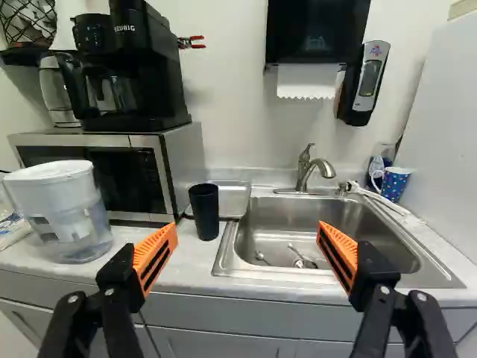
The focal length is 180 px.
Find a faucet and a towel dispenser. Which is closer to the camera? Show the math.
Faucet: at (304, 171), depth ≈ 78.1 cm
Towel dispenser: at (317, 33), depth ≈ 51.5 cm
Depths: 51.5 < 78.1
Closer to the camera: towel dispenser
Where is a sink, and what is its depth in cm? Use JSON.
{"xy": [276, 224], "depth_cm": 86.8}
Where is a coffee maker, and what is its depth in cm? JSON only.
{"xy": [137, 71], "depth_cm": 55.9}
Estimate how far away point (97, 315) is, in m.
0.103
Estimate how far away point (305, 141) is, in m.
0.868
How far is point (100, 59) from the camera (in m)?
0.506
